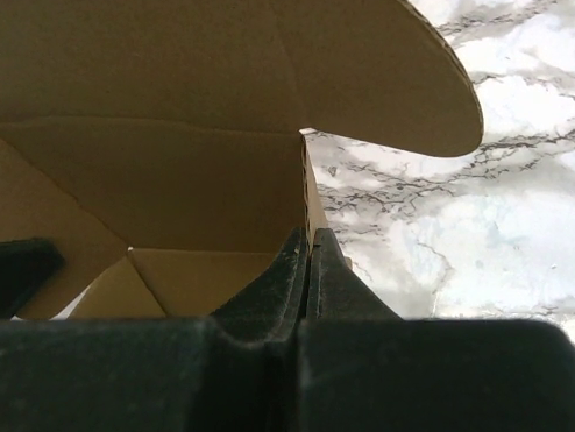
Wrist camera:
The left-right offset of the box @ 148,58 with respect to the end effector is 4 cm left.
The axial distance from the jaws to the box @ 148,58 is 1 cm.
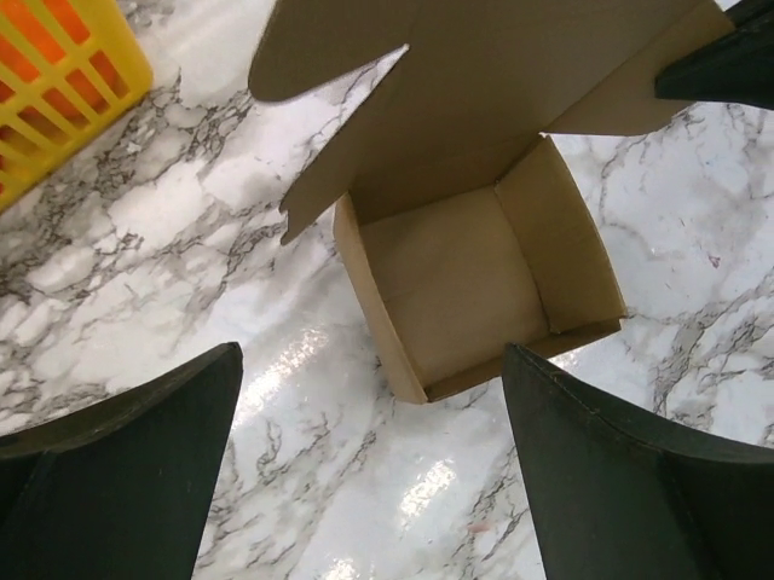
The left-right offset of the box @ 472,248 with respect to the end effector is 6 cm right.
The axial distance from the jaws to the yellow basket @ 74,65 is 15 cm.
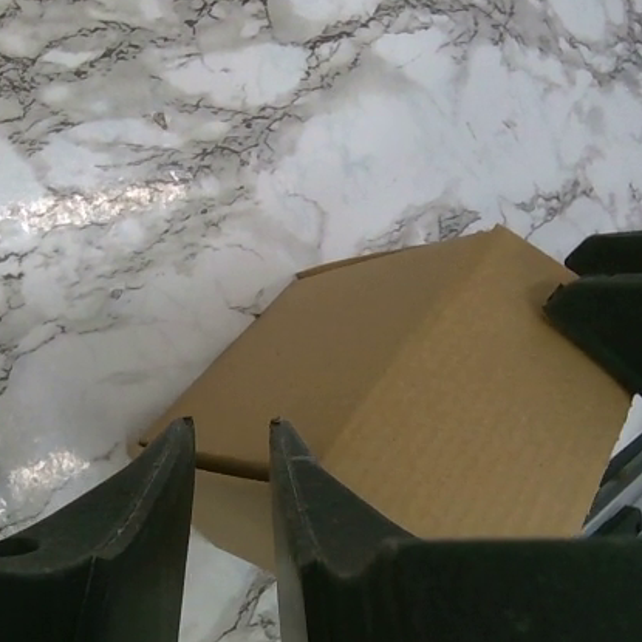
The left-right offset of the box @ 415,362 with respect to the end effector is 5 cm right.
